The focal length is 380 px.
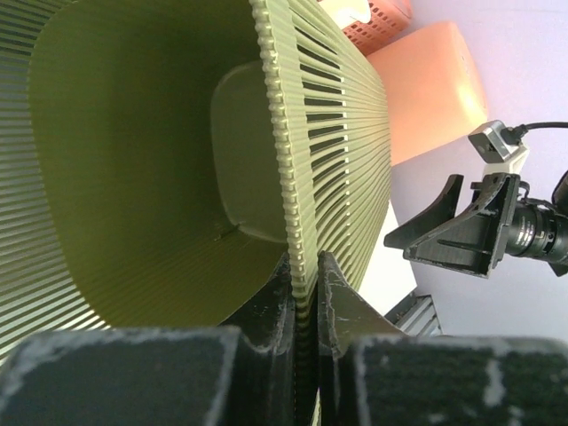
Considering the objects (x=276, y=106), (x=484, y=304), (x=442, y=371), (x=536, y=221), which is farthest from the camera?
(x=484, y=304)

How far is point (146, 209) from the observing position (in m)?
0.271

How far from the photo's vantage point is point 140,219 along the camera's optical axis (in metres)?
0.267

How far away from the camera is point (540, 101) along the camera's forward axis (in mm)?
698

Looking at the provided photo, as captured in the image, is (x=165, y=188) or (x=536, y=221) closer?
(x=165, y=188)

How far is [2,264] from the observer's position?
219 mm

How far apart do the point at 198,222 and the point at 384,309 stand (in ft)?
1.660

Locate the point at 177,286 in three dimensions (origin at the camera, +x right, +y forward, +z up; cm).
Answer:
(-7.0, 25.8, -4.9)

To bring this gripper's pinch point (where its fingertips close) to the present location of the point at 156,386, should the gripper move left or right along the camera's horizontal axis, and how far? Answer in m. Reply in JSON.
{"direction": "left", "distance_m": 0.020}

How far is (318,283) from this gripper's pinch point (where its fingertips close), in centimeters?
3.8

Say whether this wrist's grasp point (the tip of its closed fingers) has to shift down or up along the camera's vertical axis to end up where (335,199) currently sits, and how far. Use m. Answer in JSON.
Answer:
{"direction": "up", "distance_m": 0.024}

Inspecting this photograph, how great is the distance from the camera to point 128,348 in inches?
1.35

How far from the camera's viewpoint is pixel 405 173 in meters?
0.862

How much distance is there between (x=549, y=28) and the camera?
676mm

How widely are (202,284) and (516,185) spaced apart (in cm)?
28.6

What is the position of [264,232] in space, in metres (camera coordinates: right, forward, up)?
(-0.015, 0.296, -0.015)

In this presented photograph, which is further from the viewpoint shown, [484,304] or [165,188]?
[484,304]

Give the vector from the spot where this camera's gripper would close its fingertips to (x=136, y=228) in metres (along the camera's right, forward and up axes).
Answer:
(-0.109, 0.116, 0.008)

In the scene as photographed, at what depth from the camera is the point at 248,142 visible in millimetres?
279

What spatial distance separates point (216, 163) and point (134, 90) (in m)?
0.075

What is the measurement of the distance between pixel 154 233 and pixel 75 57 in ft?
0.383

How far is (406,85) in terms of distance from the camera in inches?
25.17

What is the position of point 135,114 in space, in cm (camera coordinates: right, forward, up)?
(-9.9, 26.1, 6.5)

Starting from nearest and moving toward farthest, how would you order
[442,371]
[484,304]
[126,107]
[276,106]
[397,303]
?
[442,371], [276,106], [126,107], [397,303], [484,304]

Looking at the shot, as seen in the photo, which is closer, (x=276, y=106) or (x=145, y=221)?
(x=276, y=106)

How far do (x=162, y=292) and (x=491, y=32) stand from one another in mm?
805

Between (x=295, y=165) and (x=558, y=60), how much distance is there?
0.815m
